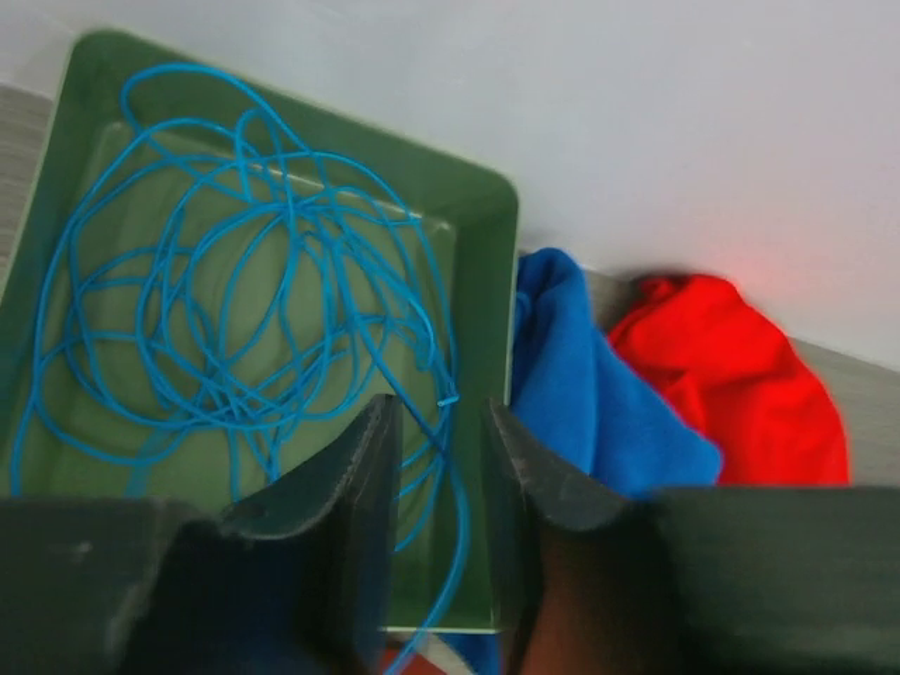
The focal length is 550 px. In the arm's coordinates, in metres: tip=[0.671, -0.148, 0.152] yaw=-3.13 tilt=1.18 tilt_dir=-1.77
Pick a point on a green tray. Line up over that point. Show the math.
Green tray: pixel (485, 281)
Where the gripper would land: (318, 439)
Offset right in the image ≈ 0.066 m
Offset up in the image ≈ 0.075 m
Image right, in the arm's axes = (cos(yaw), sin(yaw)) = (cos(-3.13), sin(-3.13)) = (-1.000, -0.012)
Image up, in the arm's axes = (-sin(yaw), cos(yaw)) = (0.012, -1.000)
Move = offset right × image right + offset up × image up = 0.066 × (-1.000, -0.012) + 0.075 × (0.012, -1.000) = (-0.065, -0.076) m
Goal = tip + move = (0.671, -0.148) + (-0.065, -0.076) = (0.606, -0.224) m
Length of the move = √((-0.065)² + (-0.076)²) = 0.100 m
Already lined up (within 0.02 m)? 0.100 ≥ 0.02, so no
